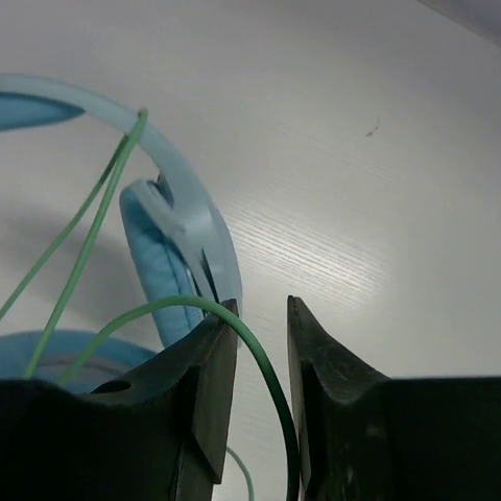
- Suppose a sheet of paper hides the photo's left half. Would most of the padded ear cup @ (160, 263) be hidden?
- yes
- Suppose the lens faces south horizontally: is the padded ear cup @ (160, 263) more to the east or west of the image centre?
- east
